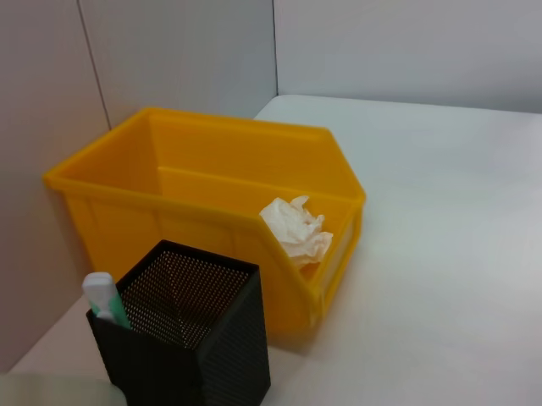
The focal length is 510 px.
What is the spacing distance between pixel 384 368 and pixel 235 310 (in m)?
0.145

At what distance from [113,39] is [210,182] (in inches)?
5.98

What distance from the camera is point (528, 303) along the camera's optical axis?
412 mm

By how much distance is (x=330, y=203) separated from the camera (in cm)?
45.3

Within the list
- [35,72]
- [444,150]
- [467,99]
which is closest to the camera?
[35,72]

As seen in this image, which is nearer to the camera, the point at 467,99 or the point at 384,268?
the point at 384,268

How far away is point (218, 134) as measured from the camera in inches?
18.47

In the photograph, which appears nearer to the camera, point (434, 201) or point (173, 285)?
point (173, 285)

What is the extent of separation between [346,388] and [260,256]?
110 mm

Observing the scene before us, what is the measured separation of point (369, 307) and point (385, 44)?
46.3cm

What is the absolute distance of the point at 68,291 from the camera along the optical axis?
43.8 cm

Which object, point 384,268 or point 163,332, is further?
point 384,268

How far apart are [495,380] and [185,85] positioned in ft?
1.339

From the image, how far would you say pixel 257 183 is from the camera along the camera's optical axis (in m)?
0.479

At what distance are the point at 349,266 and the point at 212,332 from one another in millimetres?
220

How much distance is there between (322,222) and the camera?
0.444 metres

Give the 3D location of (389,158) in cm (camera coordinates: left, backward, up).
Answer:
(-15.1, -62.6, 5.6)

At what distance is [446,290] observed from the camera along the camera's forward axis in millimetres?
430

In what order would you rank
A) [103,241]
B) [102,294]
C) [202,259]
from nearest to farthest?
[102,294] → [202,259] → [103,241]

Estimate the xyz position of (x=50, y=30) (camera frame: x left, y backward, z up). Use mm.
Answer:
(155, -378, 126)

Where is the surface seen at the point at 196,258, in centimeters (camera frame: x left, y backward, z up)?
(4.3, -32.4, -3.4)

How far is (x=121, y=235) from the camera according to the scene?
1.312 feet

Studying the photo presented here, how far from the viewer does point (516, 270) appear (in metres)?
0.445
